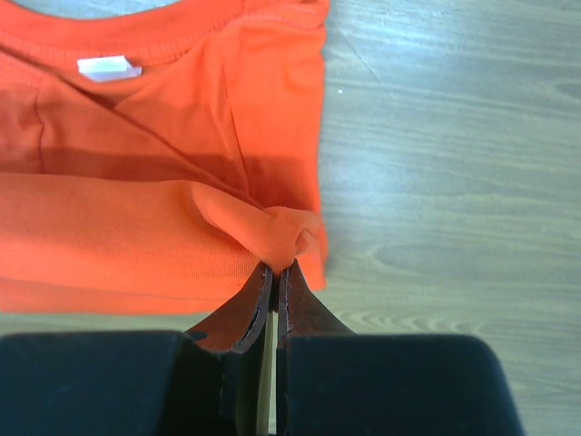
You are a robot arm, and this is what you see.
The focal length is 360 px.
Q1. Give an estimate of the distance between point (470, 96) and point (47, 317). In centimeters, please.
A1. 38.1

Q2. 12 cm — is point (470, 96) closer than that to the camera? Reply YES or NO.
A2. NO

Q3. What is the depth value of point (422, 264) (centimeters)?
A3. 29.4

Q4. What's the as-the-crow-flies distance from point (105, 411) to point (189, 14) (centimeters)?
A4. 22.7

Q5. Checking: how far is point (105, 411) from my camera right now (centimeters)?
A5. 3.0

